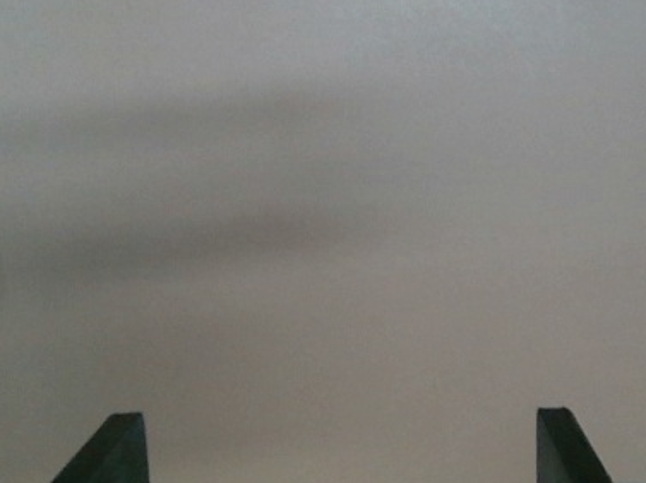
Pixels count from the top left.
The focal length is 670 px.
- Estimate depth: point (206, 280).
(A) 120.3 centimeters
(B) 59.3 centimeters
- (B) 59.3 centimeters
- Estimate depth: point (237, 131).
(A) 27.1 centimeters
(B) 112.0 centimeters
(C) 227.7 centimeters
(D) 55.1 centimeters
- (D) 55.1 centimeters
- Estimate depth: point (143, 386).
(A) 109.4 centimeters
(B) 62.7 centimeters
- (B) 62.7 centimeters
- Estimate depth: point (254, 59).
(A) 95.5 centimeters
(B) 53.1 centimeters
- (B) 53.1 centimeters
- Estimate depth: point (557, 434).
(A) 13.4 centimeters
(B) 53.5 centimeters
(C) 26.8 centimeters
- (A) 13.4 centimeters
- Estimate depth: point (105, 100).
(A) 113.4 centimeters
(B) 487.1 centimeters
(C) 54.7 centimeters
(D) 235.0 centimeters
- (C) 54.7 centimeters
